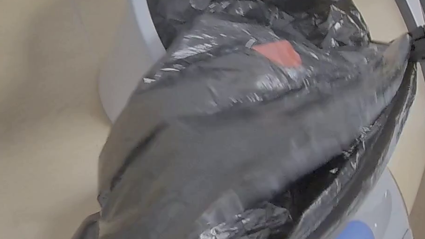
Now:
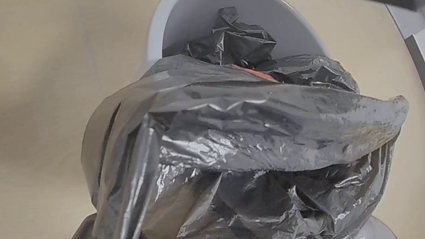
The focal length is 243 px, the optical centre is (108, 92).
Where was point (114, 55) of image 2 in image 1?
[99, 7]
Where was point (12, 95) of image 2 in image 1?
[1, 55]
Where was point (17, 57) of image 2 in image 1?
[2, 18]
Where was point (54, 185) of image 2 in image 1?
[51, 138]
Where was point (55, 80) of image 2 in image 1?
[42, 37]
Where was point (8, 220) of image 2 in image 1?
[10, 178]
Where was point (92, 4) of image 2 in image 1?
out of view
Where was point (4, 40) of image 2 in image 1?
out of view
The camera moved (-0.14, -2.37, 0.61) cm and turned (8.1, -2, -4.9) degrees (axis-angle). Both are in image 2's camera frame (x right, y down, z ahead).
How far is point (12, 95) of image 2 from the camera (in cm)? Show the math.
In image 1: (1, 55)
Lens distortion: too large to triangulate
Depth by eye ≈ 36.1 cm
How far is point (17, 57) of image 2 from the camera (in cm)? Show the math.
In image 1: (2, 18)
Lens distortion: too large to triangulate
Depth by eye ≈ 38.6 cm
